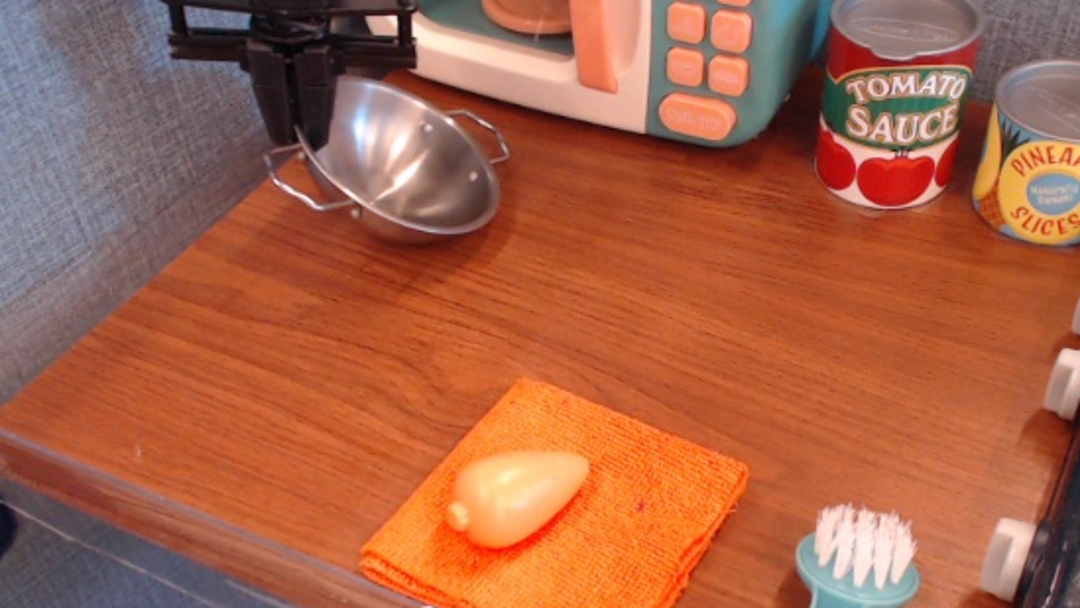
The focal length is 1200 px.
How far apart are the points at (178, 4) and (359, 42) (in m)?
0.072
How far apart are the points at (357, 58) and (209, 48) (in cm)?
6.0
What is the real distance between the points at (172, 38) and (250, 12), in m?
0.038
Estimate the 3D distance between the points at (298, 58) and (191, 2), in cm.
4.6
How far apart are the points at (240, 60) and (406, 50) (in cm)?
6.9
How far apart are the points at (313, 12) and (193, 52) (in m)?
0.057
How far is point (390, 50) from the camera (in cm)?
50.7
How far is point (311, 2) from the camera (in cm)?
48.2
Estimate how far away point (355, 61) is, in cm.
50.9
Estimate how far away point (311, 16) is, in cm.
48.6
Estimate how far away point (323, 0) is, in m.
0.490
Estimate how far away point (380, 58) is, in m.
0.509
